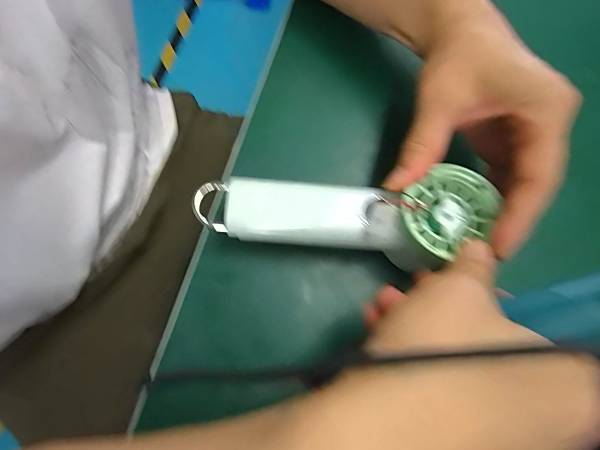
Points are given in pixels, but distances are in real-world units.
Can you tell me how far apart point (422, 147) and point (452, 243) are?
64 mm

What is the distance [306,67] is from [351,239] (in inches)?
8.47

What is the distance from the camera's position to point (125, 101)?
0.31 m

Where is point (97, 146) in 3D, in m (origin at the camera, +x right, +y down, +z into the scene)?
(-0.170, -0.066, 0.292)

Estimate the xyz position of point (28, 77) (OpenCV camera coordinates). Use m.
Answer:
(-0.182, -0.099, 0.231)

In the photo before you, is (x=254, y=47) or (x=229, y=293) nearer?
(x=229, y=293)

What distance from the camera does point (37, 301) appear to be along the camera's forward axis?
28.2 cm

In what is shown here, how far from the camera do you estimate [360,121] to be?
35.9 centimetres

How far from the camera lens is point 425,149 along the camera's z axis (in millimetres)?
227

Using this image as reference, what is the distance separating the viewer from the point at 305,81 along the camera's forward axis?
370 mm

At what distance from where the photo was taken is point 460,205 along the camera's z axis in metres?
0.24

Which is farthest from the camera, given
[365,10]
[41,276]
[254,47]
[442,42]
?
[254,47]

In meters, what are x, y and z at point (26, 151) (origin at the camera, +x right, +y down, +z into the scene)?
(-0.184, -0.049, 0.231)

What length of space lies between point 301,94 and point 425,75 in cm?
16.7

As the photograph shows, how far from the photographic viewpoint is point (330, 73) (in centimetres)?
35.5

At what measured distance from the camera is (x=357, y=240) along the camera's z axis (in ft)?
0.77

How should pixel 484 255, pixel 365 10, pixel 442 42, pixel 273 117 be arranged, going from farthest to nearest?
pixel 273 117 > pixel 365 10 > pixel 442 42 > pixel 484 255

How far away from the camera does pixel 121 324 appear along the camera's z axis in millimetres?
368

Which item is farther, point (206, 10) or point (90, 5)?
point (206, 10)

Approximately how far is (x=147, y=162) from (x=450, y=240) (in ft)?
1.12

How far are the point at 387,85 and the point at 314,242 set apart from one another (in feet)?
0.59

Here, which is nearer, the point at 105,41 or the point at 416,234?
the point at 416,234

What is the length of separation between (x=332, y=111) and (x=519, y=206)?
8.34 inches
